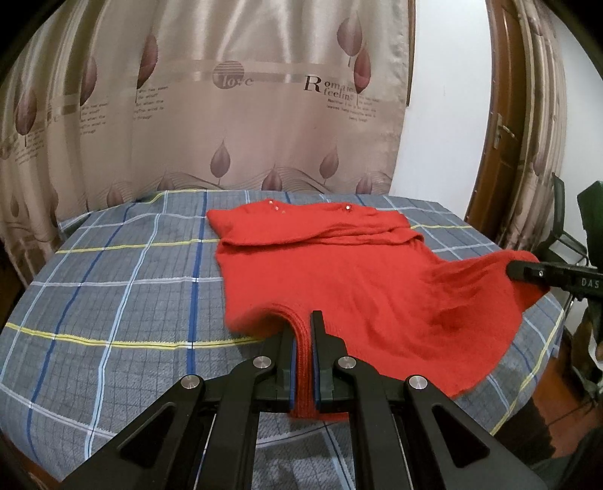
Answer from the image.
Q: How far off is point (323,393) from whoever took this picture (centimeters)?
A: 6.6 centimeters
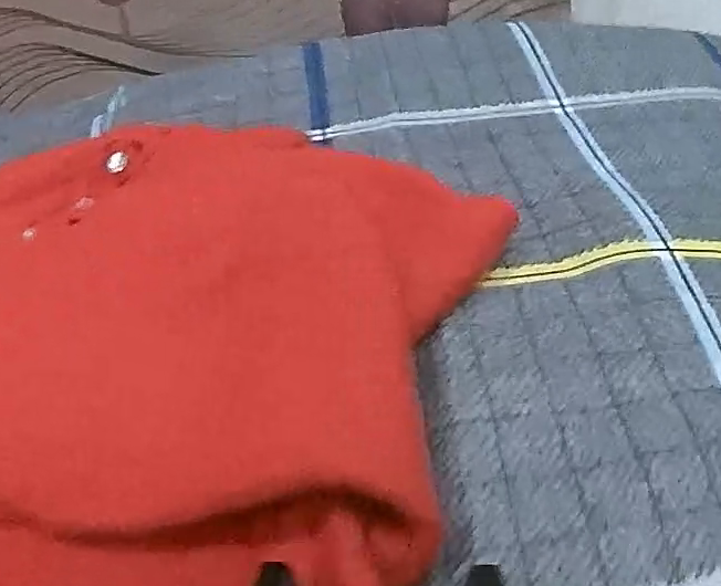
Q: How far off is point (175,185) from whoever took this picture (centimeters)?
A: 22.7 centimeters
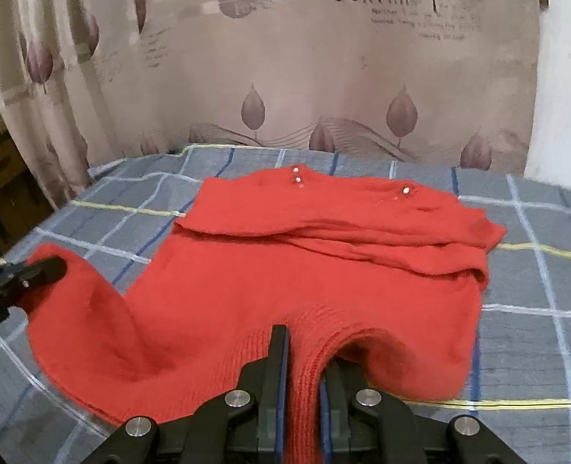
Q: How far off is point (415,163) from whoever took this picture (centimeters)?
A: 52.6 centimeters
